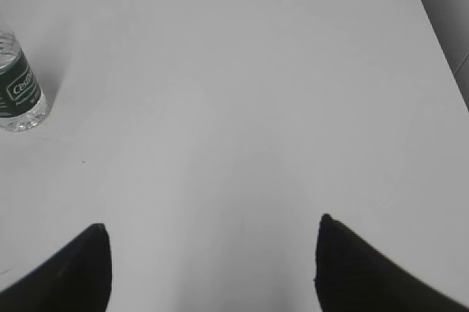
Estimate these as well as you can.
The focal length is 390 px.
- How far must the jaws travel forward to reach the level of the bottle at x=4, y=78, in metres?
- 0.257 metres.
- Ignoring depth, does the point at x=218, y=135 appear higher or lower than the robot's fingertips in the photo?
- Higher.
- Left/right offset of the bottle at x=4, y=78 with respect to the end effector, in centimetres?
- Left 18.4 centimetres.
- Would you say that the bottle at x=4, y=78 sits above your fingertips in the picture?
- Yes.
